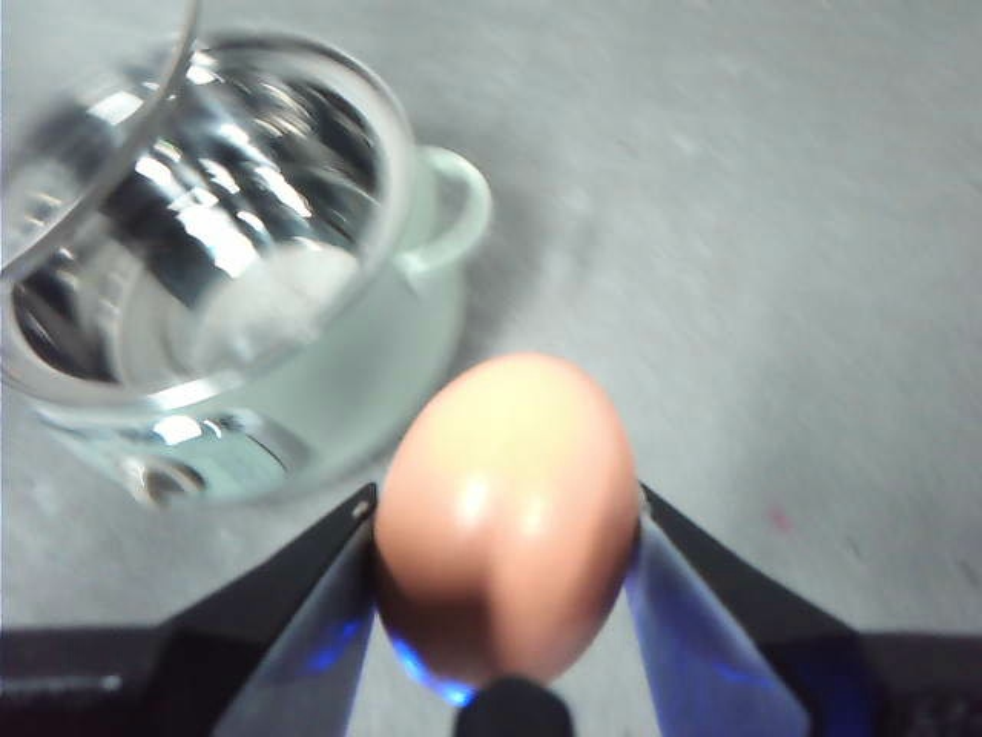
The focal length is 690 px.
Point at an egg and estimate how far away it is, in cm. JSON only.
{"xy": [507, 518], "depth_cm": 9.5}
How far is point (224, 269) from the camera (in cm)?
46.6
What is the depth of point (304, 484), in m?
0.381
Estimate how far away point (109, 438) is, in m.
0.312
